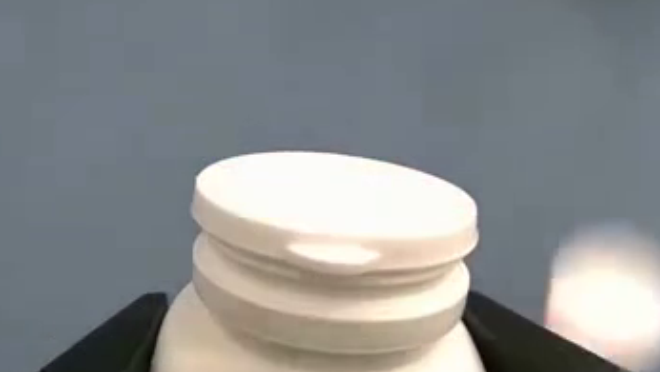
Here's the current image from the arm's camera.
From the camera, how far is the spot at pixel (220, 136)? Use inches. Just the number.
10.7
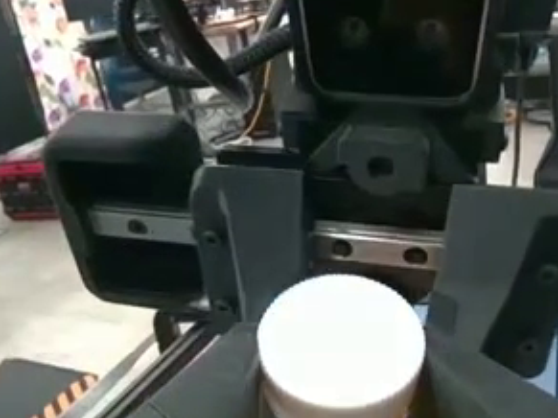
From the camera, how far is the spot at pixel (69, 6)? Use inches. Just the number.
162.1
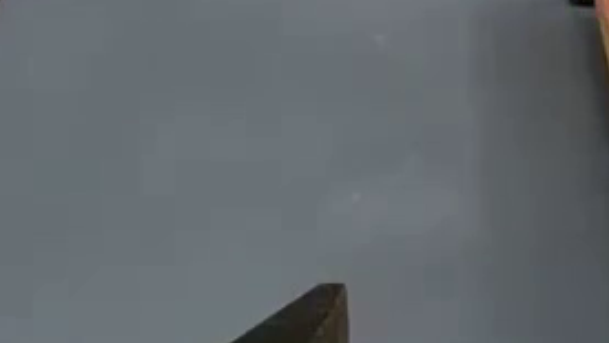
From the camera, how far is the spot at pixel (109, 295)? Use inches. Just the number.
12.4
